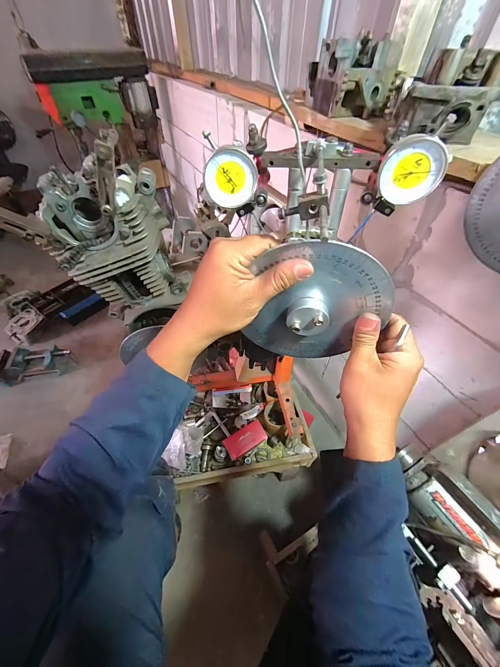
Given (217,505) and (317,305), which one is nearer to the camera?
(317,305)

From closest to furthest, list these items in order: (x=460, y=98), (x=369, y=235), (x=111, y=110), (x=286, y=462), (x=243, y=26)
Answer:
(x=460, y=98) → (x=369, y=235) → (x=286, y=462) → (x=243, y=26) → (x=111, y=110)

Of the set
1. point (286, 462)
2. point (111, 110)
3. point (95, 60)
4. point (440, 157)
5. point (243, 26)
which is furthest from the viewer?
point (111, 110)

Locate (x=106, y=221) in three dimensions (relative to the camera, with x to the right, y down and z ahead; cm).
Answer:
(-22.0, -17.2, 40.2)

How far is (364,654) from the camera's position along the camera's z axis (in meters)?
0.244

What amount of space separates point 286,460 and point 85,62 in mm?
2122

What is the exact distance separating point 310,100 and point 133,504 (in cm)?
81.1

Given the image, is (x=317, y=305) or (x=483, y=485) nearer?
(x=317, y=305)

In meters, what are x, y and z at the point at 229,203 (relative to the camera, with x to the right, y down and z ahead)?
(-0.023, -0.144, 0.291)

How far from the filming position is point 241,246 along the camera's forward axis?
0.729ft

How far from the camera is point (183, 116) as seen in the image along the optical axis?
1554mm

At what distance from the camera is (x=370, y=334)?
10.63 inches

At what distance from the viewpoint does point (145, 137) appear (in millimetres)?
2054

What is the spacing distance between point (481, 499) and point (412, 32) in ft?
2.647

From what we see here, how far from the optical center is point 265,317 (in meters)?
0.294

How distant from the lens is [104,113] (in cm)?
154.3

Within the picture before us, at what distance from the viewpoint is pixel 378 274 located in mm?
234

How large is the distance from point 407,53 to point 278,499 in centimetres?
128.3

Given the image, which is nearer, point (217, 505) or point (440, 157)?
point (440, 157)

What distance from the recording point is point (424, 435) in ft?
2.312

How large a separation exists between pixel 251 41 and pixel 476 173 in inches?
42.93

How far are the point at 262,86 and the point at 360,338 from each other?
3.785 feet

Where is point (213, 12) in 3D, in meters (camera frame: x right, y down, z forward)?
(-0.161, -1.407, 1.151)
